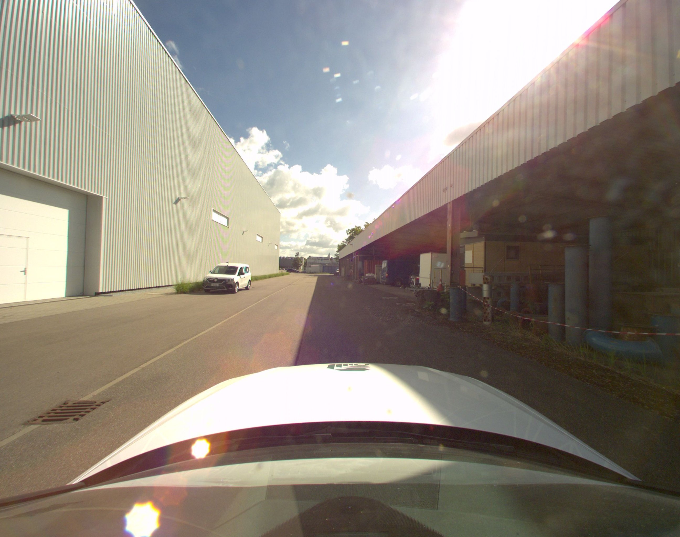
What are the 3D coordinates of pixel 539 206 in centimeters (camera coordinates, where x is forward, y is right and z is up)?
(1366, 1045, 320)

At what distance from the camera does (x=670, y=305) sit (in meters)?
4.53

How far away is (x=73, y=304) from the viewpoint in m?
9.12

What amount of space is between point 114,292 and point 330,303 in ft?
34.5

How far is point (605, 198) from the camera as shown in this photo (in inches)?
383

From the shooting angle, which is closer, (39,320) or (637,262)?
(39,320)

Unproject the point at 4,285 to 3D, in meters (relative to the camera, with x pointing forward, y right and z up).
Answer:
(8.42, -11.25, -0.62)

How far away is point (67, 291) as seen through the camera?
10533 mm

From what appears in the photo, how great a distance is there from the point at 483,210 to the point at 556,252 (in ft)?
18.7

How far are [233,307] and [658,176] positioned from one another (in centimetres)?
1656

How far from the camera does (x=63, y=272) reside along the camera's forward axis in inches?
409

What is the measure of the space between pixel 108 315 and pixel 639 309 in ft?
42.9

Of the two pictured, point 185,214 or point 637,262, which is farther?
point 185,214

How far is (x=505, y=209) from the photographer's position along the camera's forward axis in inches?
564

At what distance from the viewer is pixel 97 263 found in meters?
11.3

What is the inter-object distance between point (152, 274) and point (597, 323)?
18915 millimetres

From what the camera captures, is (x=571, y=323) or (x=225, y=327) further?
(x=225, y=327)

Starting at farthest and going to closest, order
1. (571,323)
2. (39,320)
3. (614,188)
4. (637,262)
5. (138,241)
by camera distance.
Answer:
1. (138,241)
2. (637,262)
3. (614,188)
4. (39,320)
5. (571,323)

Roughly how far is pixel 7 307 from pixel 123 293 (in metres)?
4.20

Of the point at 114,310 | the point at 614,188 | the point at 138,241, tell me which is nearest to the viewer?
the point at 114,310

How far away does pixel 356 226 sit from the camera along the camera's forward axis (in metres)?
71.9

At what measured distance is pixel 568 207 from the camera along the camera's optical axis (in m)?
13.3

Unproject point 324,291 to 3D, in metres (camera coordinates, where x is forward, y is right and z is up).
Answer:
(17.63, -1.42, -1.65)
